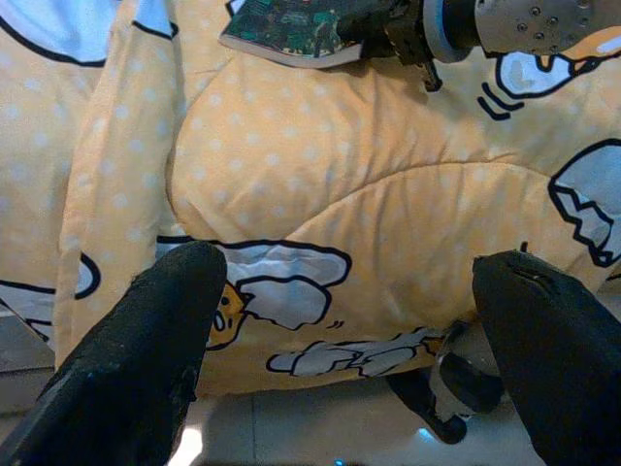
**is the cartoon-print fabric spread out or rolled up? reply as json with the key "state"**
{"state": "spread out"}

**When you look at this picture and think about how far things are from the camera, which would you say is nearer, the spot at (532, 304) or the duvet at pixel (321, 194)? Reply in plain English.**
Closer: the spot at (532, 304)

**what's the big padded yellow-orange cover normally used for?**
keeping warm in bed

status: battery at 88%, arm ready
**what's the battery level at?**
88%

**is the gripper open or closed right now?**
it's open

